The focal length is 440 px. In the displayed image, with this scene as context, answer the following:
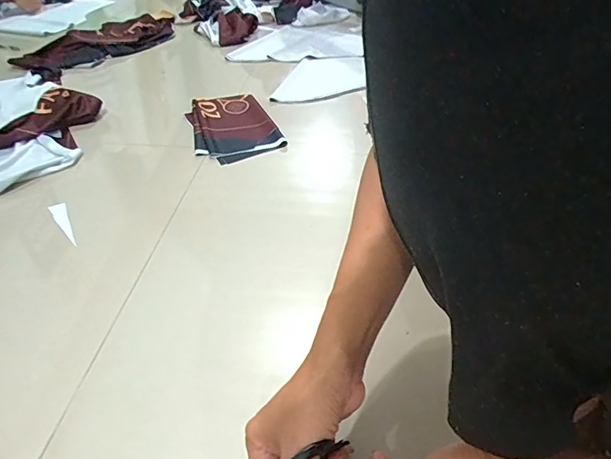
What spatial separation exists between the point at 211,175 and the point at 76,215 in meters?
0.28

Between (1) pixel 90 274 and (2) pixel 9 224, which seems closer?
(2) pixel 9 224

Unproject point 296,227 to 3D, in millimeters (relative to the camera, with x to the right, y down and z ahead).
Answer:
(-19, -5, 912)

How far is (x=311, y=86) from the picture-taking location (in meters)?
1.11

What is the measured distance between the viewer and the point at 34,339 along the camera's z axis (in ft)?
2.86

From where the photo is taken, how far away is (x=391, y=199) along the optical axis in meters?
0.40

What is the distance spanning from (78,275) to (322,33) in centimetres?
98.3

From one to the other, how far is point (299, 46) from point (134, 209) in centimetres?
70.9

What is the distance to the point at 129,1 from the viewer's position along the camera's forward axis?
5.312 feet

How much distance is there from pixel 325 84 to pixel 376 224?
2.750 feet

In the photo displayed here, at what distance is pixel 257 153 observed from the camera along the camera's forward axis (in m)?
0.83

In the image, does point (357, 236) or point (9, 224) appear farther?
point (9, 224)

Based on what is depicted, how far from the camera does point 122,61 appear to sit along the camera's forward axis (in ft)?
3.82

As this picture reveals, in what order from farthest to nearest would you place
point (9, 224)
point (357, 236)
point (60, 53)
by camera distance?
point (60, 53) → point (9, 224) → point (357, 236)

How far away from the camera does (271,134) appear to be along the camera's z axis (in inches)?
34.08

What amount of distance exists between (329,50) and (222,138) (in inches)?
22.29

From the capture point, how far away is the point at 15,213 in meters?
0.74

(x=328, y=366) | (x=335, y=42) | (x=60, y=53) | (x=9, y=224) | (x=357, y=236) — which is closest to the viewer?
(x=328, y=366)

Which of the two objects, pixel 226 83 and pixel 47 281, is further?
pixel 226 83

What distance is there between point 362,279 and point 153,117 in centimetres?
119.4

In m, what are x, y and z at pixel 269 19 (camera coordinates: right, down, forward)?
(-0.119, -0.690, 1.452)

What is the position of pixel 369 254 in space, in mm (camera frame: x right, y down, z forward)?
(56, 22, 386)

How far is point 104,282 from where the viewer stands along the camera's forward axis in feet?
3.09
